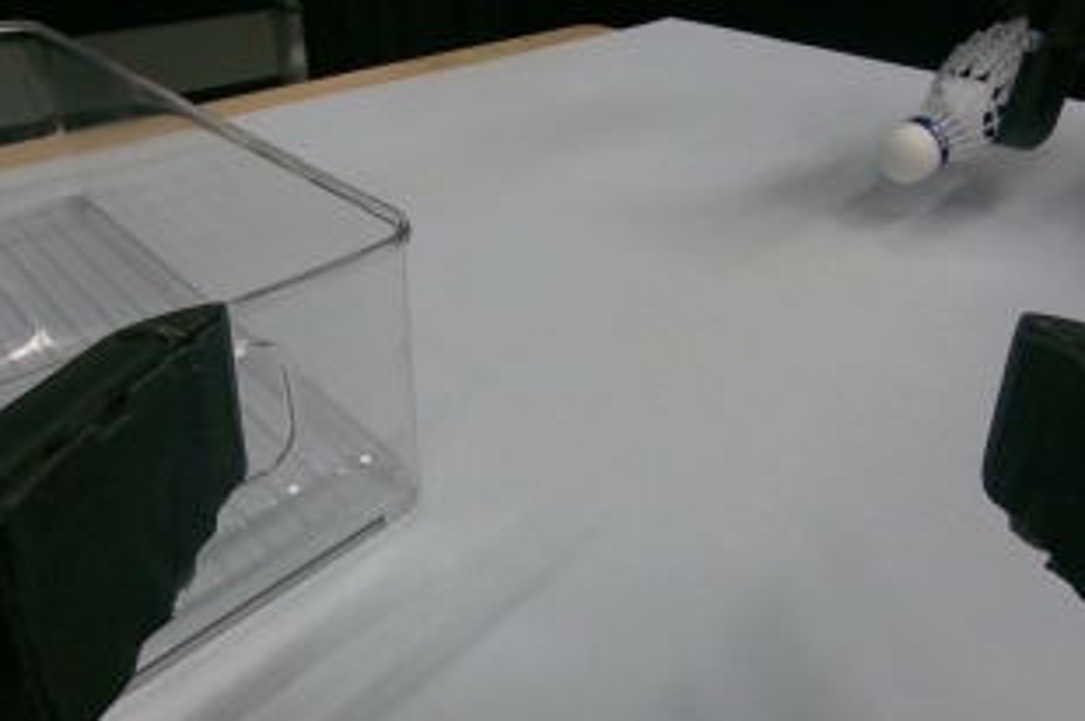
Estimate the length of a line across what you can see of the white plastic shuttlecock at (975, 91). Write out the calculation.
Physical span ≈ 8.3 cm
Opposite edges: (908, 179), (1026, 26)
Apparent span = sqrt((1026 - 908)^2 + (179 - 26)^2) = 193 px
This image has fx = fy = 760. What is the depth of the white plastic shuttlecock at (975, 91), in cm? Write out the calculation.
Depth = focal length * physical span / apparent span = 760 * 8.3 / 193 = 32.7 cm
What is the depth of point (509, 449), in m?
0.217
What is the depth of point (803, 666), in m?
0.163
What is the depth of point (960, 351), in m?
0.267
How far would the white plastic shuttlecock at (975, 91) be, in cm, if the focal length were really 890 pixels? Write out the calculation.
Depth = focal length * physical span / apparent span = 890 * 8.3 / 193 = 38.3 cm
